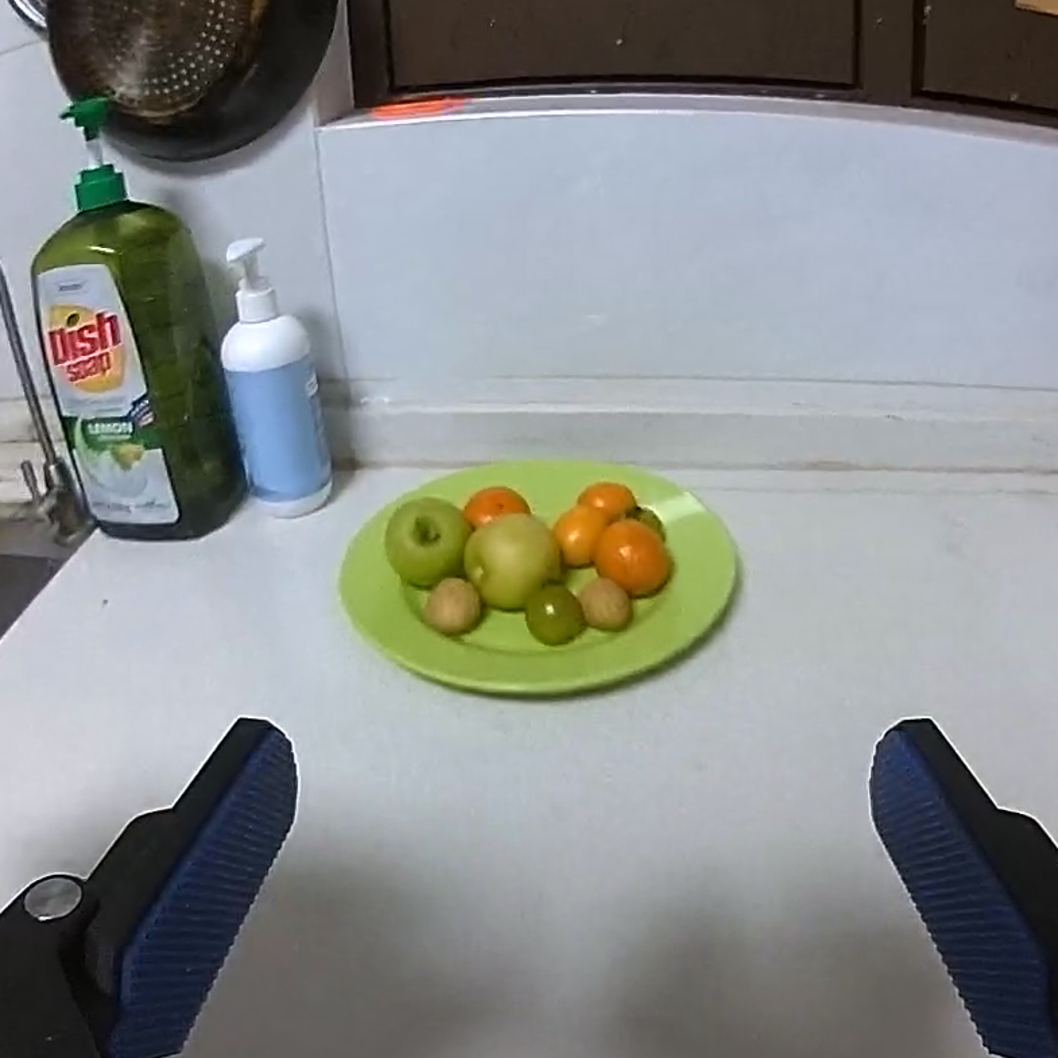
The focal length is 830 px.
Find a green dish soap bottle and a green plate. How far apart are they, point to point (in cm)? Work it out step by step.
Green dish soap bottle: pixel (117, 279), depth ≈ 42.6 cm
Green plate: pixel (500, 662), depth ≈ 39.3 cm
Gap across the image ≈ 31.2 cm
Depth gap = 42.6 − 39.3 = 3.3 cm
Straight-line distance = √(gap across the image² + depth gap²) = √(31.2² + 3.3²) = 31.4 cm
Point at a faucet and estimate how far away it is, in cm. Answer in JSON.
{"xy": [58, 498], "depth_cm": 53.2}
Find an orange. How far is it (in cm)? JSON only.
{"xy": [635, 559], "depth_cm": 43.5}
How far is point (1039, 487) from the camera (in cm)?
55.0
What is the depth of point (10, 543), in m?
0.550
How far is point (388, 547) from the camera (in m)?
0.445
